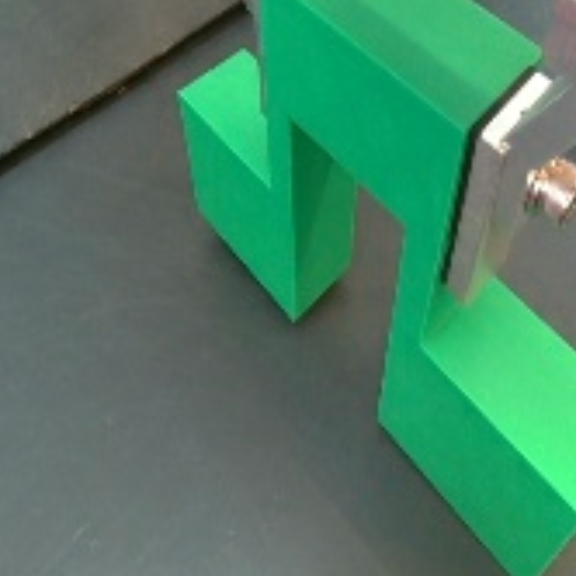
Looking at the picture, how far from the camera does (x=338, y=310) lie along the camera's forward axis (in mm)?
211

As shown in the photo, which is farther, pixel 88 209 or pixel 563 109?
pixel 88 209

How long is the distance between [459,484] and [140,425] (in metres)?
0.108

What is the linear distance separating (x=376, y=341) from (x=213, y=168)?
0.267 feet

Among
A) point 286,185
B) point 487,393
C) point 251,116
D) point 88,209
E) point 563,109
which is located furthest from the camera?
point 88,209

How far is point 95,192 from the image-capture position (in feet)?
0.834

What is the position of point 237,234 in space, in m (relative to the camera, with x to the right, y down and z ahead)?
(-0.020, -0.016, 0.220)

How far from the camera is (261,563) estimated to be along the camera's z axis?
0.545ft

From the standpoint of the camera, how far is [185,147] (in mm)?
265

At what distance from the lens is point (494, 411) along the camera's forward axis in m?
0.143

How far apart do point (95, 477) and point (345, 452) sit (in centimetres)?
8.2

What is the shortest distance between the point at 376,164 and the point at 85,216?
15.6cm

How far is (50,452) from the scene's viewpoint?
191 millimetres

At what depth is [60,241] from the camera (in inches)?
9.44

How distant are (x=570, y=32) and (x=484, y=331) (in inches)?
3.13

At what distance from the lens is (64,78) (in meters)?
0.273

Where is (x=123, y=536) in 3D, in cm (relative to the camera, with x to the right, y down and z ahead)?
(-5.1, 5.8, 17.4)

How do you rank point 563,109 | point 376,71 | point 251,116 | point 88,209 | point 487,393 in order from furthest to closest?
1. point 88,209
2. point 251,116
3. point 487,393
4. point 376,71
5. point 563,109

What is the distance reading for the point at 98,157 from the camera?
0.873ft

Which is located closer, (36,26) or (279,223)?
(279,223)

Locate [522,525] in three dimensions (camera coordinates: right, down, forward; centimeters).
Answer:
(6.4, 4.9, 14.4)

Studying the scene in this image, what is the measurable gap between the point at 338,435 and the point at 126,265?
105 millimetres

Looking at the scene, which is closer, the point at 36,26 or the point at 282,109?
the point at 282,109
